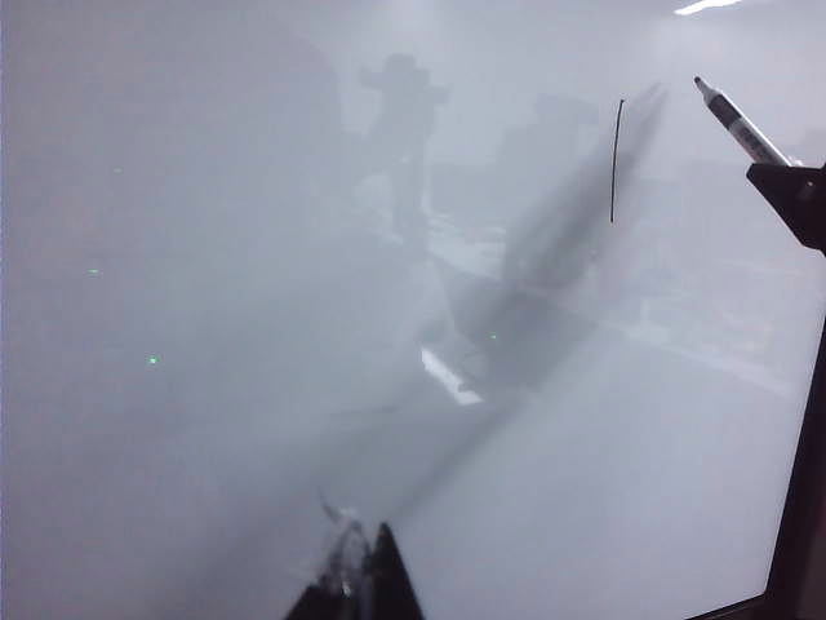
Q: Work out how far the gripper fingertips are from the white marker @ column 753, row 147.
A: Close to 17.0 inches.
